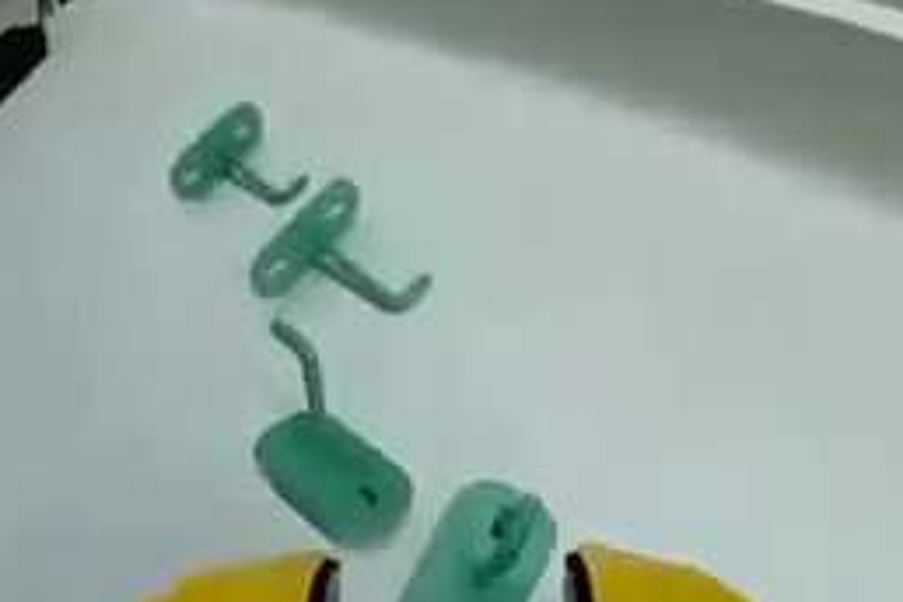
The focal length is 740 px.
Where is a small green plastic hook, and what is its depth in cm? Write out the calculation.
Location: (302, 253)
Endpoints: (288, 222), (370, 303)
Size in pixels = √((370 − 288)² + (303 − 222)²) = 115 px
True size ≈ 3.5 cm
Depth = focal length × true size / size in pixels = 740 × 3.5 / 115 = 22.5 cm
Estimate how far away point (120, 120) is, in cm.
34.9
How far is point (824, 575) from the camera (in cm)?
12.7
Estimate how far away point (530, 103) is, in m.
0.26
